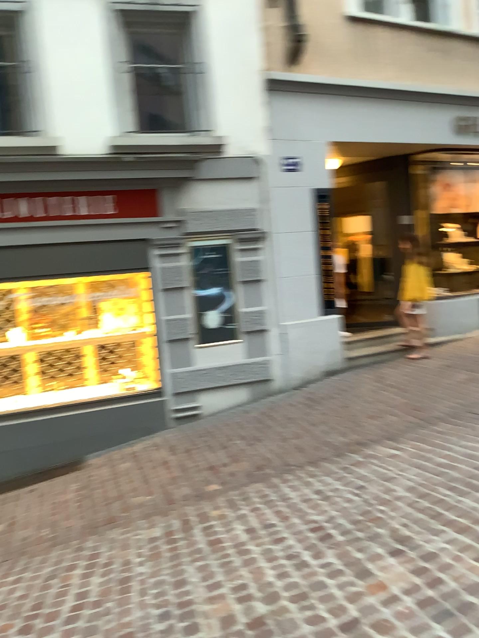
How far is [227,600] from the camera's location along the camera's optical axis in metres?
2.51

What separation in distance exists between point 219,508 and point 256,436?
1168mm

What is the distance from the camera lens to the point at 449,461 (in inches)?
136

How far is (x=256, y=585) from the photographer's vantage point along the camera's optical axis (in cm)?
256

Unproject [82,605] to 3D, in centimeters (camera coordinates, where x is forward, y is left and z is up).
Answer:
(273, 80, -151)

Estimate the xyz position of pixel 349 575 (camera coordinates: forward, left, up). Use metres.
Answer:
(2.50, -0.52, -1.24)

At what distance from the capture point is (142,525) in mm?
3525

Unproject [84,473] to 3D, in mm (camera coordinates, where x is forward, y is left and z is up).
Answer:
(4457, 1287, -1355)

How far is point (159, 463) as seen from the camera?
4.37 metres

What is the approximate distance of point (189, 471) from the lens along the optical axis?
165 inches

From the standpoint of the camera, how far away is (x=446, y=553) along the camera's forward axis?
8.32 feet

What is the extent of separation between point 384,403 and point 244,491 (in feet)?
5.96

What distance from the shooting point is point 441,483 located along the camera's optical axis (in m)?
3.20

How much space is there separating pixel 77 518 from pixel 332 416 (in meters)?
2.27

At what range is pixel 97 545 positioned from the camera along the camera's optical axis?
3.40 metres
